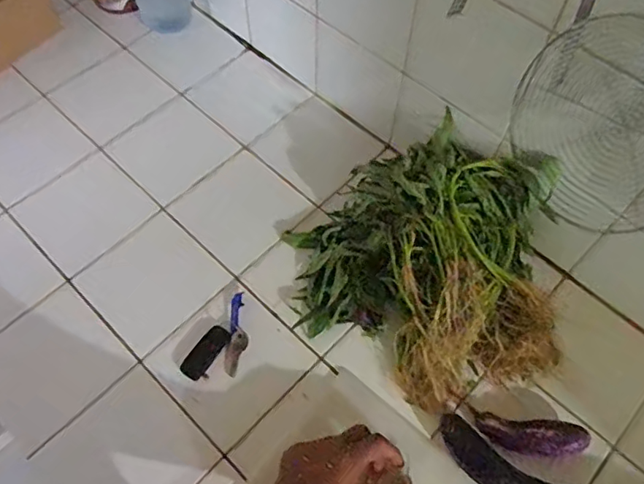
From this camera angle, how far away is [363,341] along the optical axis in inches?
26.67

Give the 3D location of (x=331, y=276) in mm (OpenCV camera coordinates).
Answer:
(12, 44, 701)

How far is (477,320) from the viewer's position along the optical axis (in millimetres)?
614

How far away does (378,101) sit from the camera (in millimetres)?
795

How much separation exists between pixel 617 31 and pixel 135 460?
2.117 ft

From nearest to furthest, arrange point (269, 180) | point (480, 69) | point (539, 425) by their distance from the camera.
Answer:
point (539, 425) < point (480, 69) < point (269, 180)

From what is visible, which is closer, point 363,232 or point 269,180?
point 363,232

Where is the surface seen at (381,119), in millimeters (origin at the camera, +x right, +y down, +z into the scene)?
(88, -181, 814)

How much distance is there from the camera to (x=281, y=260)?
73.3 cm

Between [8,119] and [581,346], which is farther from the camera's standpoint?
[8,119]

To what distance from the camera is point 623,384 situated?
0.659 metres

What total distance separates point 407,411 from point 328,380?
9.8cm

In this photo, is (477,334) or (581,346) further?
(581,346)

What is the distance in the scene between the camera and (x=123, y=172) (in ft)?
2.679

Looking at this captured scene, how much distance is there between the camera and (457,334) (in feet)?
2.018

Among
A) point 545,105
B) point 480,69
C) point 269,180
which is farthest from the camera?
point 269,180

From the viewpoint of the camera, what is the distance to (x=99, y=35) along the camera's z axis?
911mm

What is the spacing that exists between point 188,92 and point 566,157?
2.014 ft

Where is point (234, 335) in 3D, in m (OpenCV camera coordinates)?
(-0.106, 0.114, 0.666)

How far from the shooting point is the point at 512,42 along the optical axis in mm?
641

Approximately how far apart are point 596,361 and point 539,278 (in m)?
0.121

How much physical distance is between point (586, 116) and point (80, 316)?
67.3cm

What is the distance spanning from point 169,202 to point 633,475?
2.212 ft
